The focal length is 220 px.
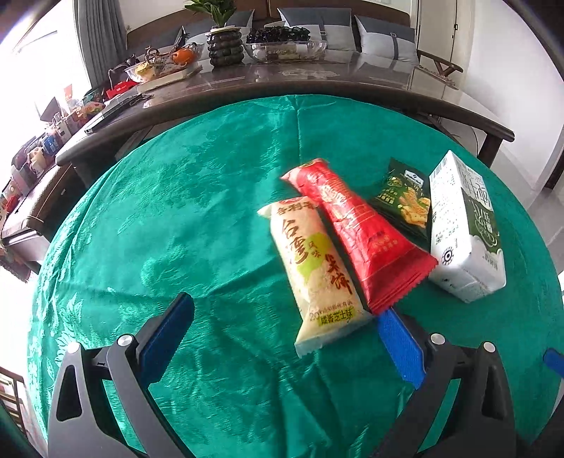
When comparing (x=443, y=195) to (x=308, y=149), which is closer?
(x=443, y=195)

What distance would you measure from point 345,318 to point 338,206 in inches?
2.43

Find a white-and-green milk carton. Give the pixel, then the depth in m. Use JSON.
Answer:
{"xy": [462, 232], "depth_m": 0.092}

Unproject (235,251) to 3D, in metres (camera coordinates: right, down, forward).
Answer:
(-0.031, 0.010, 0.139)

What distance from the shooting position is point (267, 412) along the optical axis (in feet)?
0.268

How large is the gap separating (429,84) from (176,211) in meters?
0.716

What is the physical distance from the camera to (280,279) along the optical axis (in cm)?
12.6

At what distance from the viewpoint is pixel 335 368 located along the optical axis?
0.310 ft

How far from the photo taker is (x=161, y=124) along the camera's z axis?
1.020ft

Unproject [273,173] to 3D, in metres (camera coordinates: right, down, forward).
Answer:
(-0.008, -0.055, 0.185)

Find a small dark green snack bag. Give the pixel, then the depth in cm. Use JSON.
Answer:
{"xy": [405, 198], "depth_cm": 14.2}

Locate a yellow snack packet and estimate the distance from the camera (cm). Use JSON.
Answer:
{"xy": [315, 271], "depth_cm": 10.6}

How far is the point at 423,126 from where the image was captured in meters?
0.260

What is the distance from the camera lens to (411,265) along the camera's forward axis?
0.094 meters

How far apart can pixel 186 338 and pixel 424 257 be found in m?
0.138

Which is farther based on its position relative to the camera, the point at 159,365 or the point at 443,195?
the point at 443,195

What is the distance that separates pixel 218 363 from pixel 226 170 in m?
0.162

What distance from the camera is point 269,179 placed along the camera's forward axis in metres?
0.181

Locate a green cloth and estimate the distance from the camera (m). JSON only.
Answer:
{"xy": [183, 218], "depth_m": 0.159}

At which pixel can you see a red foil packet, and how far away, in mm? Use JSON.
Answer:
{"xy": [359, 232], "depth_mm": 108}

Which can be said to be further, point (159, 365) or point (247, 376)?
point (247, 376)

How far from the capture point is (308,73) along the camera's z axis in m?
0.330
